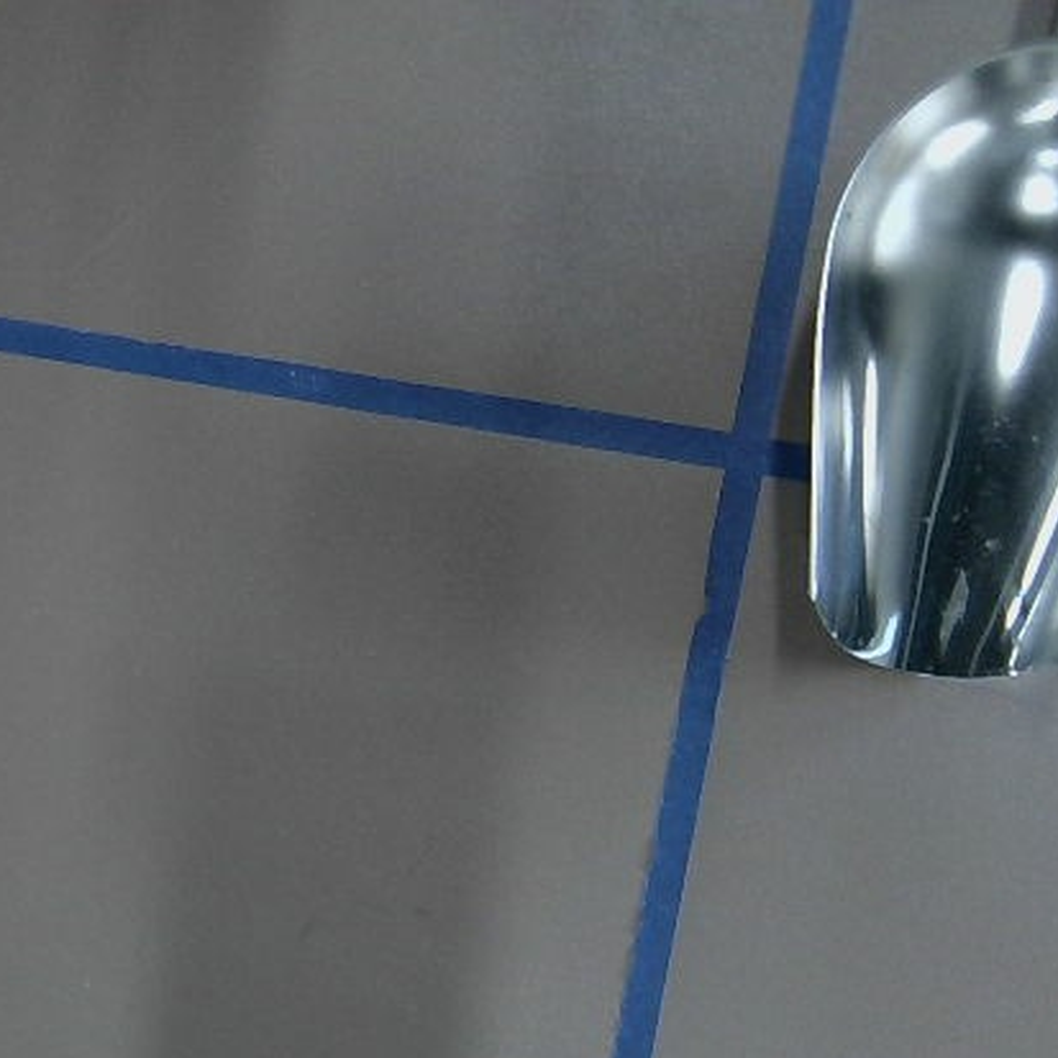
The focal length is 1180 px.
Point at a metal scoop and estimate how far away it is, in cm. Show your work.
Position in the image: (1005, 344)
Opposite edges: (1000, 676), (1011, 53)
Size in pixels = √((1011 - 1000)² + (676 - 53)²) = 623 px
Real size ≈ 14.5 cm
Distance from the camera = focal length × real size / size in pixels = 1180 × 14.5 / 623 = 27.5 cm
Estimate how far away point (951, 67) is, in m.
0.314
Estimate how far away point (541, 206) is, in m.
0.327
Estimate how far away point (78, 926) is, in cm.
34.1
